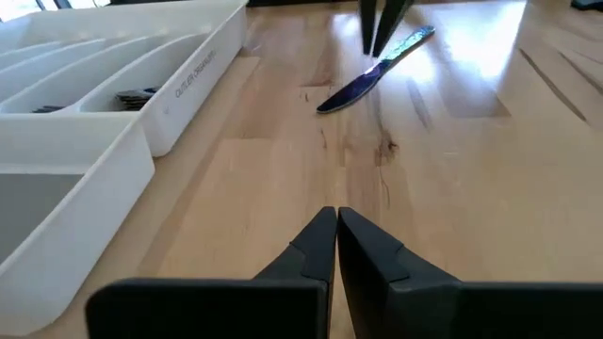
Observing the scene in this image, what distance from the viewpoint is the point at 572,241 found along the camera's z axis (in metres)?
0.151

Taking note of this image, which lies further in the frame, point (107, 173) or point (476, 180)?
point (476, 180)

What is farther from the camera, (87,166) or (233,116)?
(233,116)

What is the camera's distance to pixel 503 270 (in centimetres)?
14.2

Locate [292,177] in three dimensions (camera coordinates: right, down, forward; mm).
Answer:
(-8, 3, 199)

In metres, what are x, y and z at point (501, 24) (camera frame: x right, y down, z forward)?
(0.257, -0.193, 0.394)

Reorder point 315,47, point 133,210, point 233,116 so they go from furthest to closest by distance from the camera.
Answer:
point 315,47 > point 233,116 > point 133,210

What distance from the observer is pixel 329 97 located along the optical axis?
27.7cm

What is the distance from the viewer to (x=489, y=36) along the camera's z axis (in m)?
0.368

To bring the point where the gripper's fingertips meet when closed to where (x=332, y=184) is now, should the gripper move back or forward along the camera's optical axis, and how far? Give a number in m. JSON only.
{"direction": "forward", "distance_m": 0.083}

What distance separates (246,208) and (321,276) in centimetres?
12.7

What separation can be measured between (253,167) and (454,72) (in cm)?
22.6

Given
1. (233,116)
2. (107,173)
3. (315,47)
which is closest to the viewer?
(107,173)

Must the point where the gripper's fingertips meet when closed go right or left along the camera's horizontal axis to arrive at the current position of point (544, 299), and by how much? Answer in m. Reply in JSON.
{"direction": "right", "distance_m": 0.017}

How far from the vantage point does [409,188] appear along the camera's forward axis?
18.6 cm

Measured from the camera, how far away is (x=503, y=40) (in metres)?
0.355

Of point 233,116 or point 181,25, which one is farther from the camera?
point 181,25

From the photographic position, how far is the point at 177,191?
19.6cm

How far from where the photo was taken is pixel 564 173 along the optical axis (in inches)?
7.37

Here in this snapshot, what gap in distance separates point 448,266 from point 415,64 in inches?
9.46

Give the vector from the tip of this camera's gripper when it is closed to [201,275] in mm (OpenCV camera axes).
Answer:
(-61, 31, 40)

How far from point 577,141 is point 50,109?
1.245 feet

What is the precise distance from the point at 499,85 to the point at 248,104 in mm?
230

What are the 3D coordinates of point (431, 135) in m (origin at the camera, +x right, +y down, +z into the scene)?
(0.094, -0.028, 0.225)

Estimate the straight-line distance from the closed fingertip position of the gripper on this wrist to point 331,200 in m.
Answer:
0.073

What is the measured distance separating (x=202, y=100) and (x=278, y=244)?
0.175m

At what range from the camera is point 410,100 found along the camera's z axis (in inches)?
10.43
